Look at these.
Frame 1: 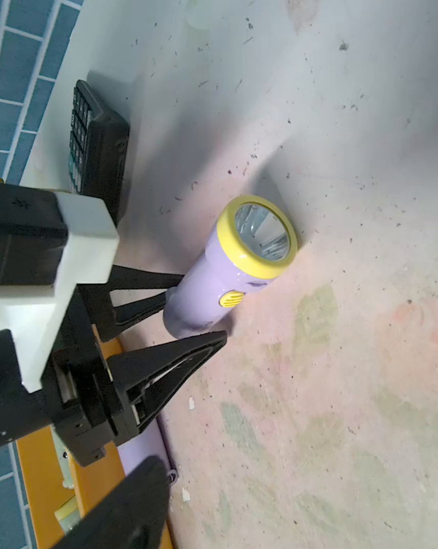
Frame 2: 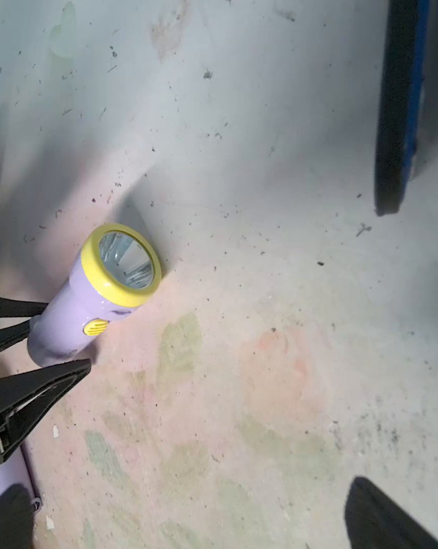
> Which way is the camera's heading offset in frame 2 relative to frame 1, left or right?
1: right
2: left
1
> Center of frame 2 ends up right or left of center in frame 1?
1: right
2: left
1
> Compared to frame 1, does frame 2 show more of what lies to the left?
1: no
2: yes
1
